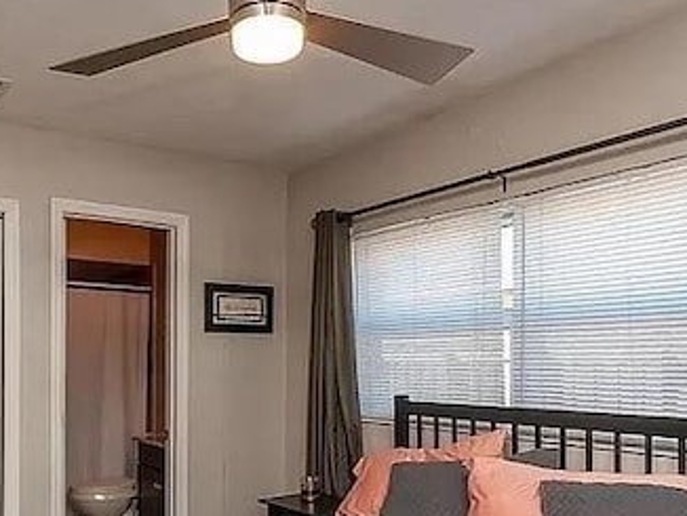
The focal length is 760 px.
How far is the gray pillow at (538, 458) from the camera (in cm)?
272.3
